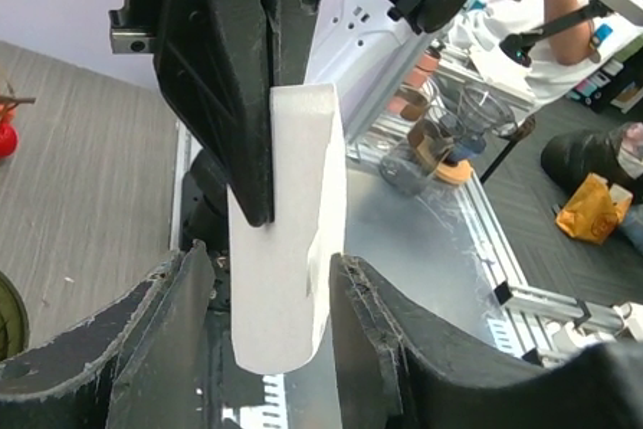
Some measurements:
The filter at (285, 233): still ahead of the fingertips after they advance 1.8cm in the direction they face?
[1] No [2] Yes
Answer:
[2]
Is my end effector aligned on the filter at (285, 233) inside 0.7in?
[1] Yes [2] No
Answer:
[2]
